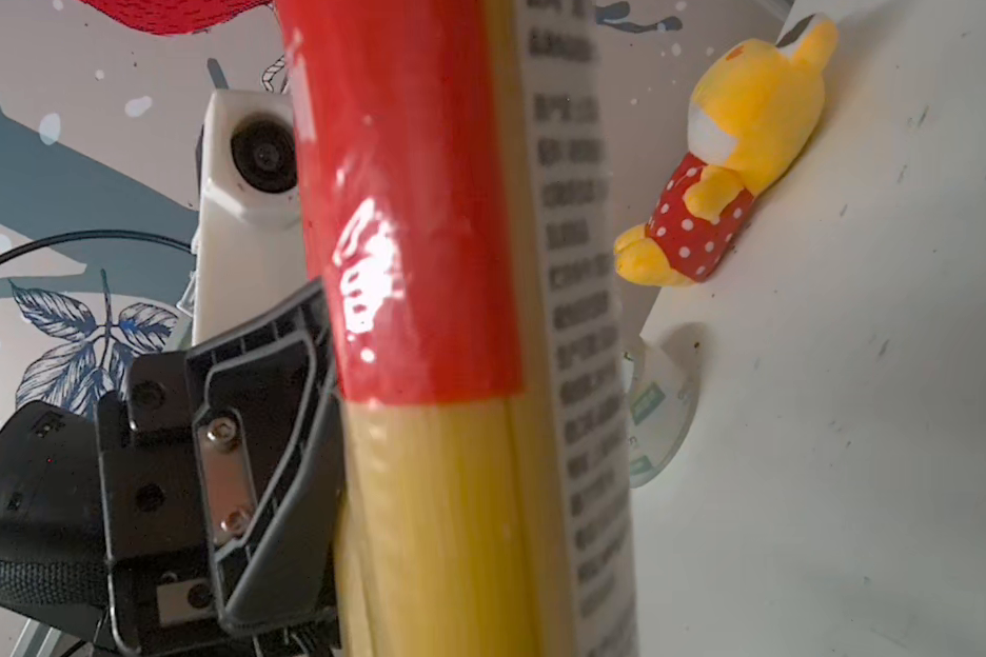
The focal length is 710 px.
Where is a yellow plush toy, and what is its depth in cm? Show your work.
Pixel: (755, 104)
Endpoints: (688, 129), (780, 176)
Apparent span = sqrt((780 - 688)^2 + (176 - 129)^2) = 103 px
Real span: about 7.5 cm
Distance = focal length * real span / apparent span = 710 * 7.5 / 103 = 51.7 cm
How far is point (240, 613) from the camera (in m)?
0.153
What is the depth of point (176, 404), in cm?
17.8
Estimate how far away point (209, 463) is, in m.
0.165
